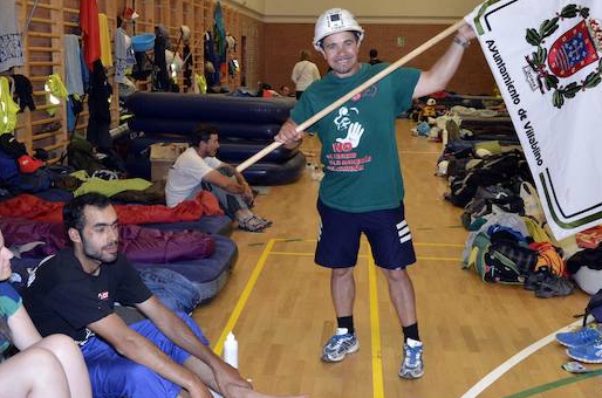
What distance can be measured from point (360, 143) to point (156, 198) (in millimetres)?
4032

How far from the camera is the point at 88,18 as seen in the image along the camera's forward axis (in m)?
8.58

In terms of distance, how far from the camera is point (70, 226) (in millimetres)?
3428

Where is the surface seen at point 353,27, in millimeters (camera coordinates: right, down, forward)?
(259, -857, 4063)

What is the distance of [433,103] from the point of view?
70.6 ft

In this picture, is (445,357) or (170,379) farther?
(445,357)

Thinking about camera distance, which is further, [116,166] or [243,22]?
[243,22]

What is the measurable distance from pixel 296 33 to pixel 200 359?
22.4 m

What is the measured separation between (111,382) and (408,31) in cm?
2250

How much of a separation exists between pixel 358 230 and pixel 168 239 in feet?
6.90

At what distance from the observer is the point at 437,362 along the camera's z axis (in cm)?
474

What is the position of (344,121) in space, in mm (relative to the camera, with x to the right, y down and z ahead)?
(228, -407, 4257)

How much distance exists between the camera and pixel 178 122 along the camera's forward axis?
10603 mm

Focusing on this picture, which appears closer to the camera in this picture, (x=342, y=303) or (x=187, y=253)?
(x=342, y=303)

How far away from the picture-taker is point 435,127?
17114 mm

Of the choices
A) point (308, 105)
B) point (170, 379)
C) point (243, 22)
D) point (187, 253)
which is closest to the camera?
point (170, 379)

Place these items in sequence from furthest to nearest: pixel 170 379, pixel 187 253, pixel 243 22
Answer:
pixel 243 22, pixel 187 253, pixel 170 379

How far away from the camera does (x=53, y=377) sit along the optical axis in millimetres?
2898

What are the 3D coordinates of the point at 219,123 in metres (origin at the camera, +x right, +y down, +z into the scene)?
(-1.07, -0.99, 10.64)

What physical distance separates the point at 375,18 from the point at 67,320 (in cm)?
2243

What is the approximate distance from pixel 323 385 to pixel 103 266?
4.71 ft

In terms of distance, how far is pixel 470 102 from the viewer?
2090 cm

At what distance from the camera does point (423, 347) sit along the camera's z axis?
486cm
